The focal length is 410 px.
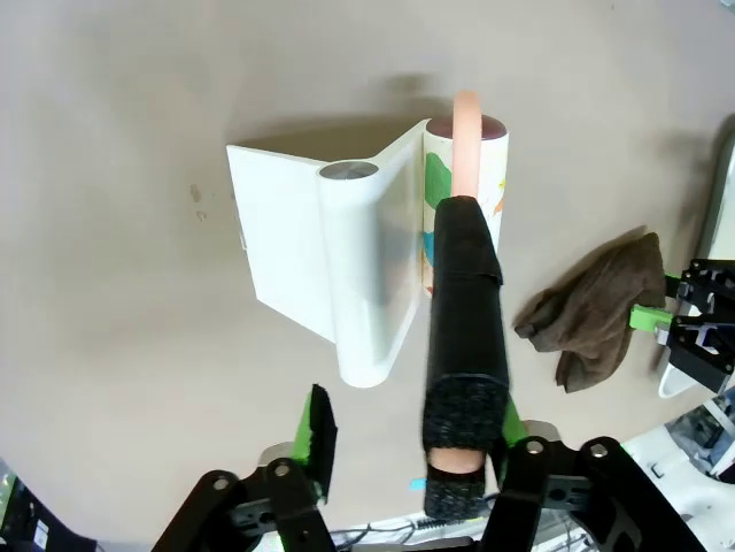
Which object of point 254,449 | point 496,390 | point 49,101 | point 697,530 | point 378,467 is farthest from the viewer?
point 697,530

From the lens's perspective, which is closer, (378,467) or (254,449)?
(254,449)

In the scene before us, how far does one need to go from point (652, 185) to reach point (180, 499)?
1.821 ft

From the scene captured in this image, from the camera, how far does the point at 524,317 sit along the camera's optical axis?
13.28 inches

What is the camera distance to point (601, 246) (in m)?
0.318

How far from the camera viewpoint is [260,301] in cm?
27.1

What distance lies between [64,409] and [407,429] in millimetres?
317

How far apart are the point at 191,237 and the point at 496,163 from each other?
181 millimetres

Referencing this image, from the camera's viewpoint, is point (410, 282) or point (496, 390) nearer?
point (496, 390)

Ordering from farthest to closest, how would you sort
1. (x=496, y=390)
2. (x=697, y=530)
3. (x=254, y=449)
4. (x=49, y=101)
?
(x=697, y=530)
(x=254, y=449)
(x=49, y=101)
(x=496, y=390)

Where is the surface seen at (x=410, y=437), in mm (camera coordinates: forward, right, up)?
(388, 34, -137)

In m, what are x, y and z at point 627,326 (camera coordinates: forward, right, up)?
(0.309, 0.215, -0.025)

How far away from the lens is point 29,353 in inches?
9.60

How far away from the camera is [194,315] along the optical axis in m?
0.265

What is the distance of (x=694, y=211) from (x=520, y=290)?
0.220m

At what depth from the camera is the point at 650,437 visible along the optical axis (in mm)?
706

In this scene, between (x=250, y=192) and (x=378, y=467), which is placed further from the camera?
(x=378, y=467)

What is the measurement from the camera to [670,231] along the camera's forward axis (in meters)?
0.331

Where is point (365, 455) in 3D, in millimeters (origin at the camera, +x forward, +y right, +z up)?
(390, -10, -157)

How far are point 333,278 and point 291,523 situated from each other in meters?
0.112

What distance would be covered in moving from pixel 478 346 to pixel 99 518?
1.709 ft

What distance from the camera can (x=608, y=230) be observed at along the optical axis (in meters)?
0.310

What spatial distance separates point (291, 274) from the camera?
0.222m
